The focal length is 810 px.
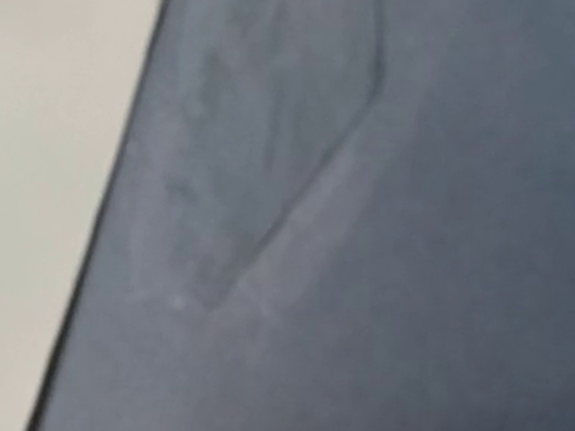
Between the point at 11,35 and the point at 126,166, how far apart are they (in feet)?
0.104

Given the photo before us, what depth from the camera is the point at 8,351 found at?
0.433ft

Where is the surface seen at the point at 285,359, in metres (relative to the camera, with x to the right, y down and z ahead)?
(0.000, 0.017, 0.097)

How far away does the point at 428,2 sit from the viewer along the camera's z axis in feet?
0.267

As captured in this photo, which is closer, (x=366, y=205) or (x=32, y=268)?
(x=366, y=205)

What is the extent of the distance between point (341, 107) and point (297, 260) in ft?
0.061

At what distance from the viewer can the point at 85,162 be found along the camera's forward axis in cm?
11.7

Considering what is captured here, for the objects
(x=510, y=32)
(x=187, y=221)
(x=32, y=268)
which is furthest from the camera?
(x=32, y=268)

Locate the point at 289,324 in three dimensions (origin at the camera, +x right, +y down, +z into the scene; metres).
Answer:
(0.000, 0.013, 0.096)

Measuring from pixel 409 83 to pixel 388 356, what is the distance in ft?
0.096

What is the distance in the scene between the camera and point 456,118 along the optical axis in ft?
0.266

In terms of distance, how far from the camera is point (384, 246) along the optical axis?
0.088 metres

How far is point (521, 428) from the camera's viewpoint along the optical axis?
0.079 m

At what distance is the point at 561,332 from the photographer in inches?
2.97

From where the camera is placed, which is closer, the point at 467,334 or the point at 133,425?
the point at 467,334

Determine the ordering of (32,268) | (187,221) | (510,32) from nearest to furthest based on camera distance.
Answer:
(510,32)
(187,221)
(32,268)

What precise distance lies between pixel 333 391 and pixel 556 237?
0.106ft

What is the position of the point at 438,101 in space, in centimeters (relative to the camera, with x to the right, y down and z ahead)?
(1.5, -1.2, 8.2)

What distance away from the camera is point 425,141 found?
3.28 inches

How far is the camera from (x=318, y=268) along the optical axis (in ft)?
0.305

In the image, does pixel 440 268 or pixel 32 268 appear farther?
pixel 32 268

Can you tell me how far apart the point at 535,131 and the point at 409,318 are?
2.4 cm
